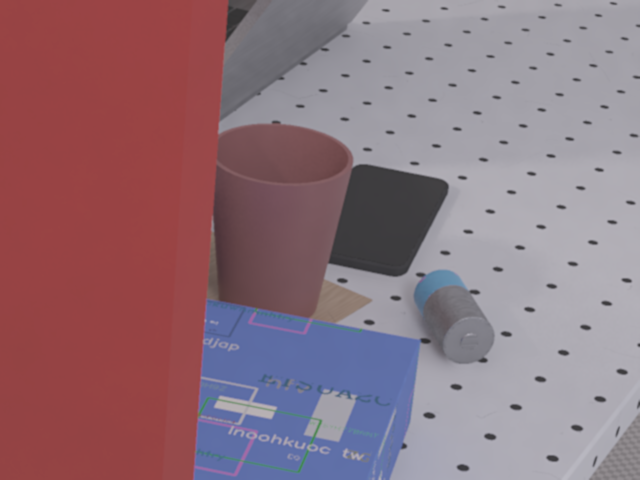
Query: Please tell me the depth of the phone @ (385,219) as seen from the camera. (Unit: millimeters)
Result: 1371
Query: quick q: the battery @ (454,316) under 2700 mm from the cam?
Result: Yes
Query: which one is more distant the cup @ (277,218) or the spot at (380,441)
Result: cup @ (277,218)
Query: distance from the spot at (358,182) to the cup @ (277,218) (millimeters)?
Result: 231
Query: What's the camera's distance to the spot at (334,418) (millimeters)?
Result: 1050
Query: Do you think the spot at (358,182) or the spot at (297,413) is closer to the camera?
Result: spot at (297,413)
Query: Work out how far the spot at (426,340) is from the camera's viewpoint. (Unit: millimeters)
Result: 1246
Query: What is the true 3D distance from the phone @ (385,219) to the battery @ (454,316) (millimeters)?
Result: 173
